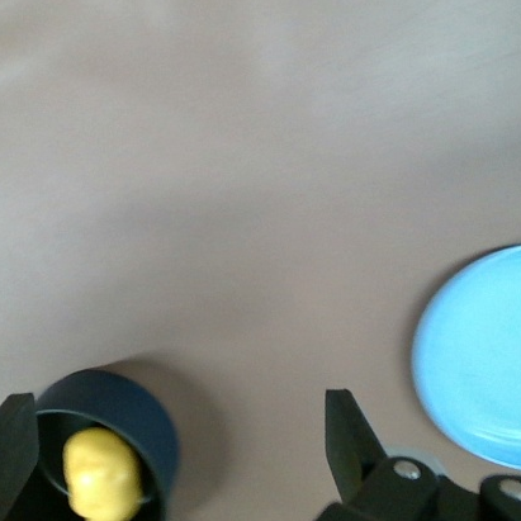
1. What distance lies between the blue plate at (x=516, y=339) and the tips of the gripper? Roughly is fine.
My estimate: 0.37 m.
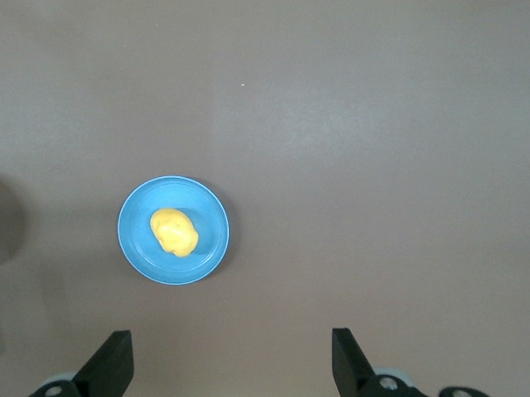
2. What distance lies between the yellow potato at (x=174, y=230) and the tips of the gripper? Roughly is fine.
My estimate: 0.43 m.
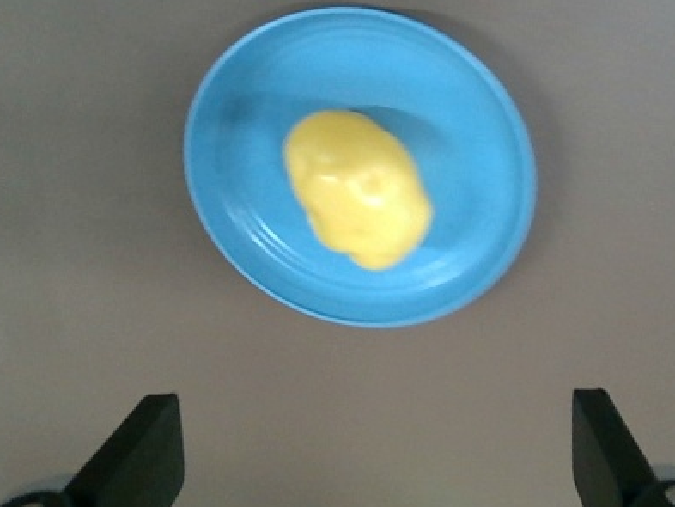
3. What distance lies between the blue plate at (x=377, y=64) and the tips of the gripper? Roughly is fine.
My estimate: 0.23 m.
